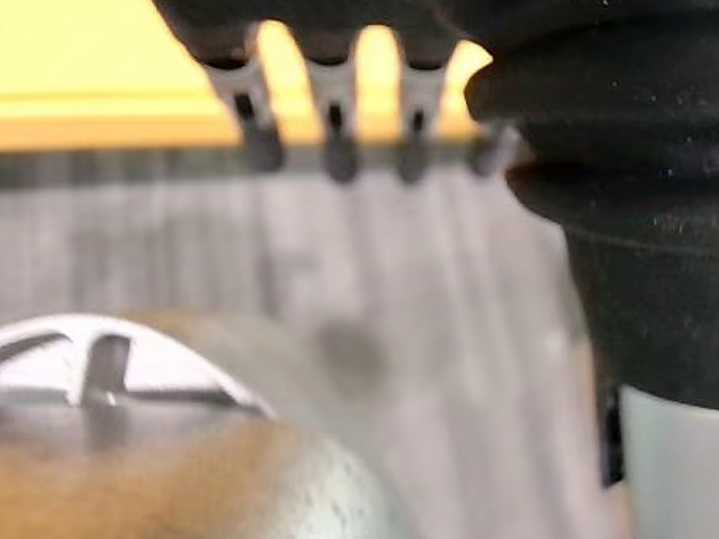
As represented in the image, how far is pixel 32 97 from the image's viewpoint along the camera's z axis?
1.087 ft

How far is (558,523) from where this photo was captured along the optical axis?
52.9 cm

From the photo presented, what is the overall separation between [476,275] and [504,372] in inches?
4.63

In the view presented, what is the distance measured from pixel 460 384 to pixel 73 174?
0.479 m

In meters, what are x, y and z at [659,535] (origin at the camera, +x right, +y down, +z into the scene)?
(0.049, 0.043, 0.078)

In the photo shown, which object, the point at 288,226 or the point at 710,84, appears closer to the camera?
the point at 710,84

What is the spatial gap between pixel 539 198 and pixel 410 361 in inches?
18.86

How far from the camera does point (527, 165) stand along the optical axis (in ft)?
0.259

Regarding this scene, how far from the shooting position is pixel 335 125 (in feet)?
0.580

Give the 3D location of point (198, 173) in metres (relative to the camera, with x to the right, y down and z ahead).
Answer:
(-0.181, -0.108, 0.540)

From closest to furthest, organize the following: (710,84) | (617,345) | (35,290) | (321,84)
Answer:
(710,84)
(617,345)
(321,84)
(35,290)

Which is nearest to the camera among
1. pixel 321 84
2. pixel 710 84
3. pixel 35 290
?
pixel 710 84

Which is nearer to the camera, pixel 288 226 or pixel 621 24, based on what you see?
pixel 621 24

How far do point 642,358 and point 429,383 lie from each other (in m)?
0.481

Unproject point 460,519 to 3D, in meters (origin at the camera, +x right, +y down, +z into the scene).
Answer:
(0.107, 0.263, 0.506)

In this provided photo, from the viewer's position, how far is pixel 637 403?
2.97 inches

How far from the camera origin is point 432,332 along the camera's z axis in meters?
0.553

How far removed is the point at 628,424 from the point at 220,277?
47.8 centimetres

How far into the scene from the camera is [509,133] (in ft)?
0.463

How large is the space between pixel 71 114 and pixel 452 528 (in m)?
0.510

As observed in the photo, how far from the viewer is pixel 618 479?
3.46 inches

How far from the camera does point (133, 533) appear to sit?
0.096 m

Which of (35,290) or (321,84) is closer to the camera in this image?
(321,84)
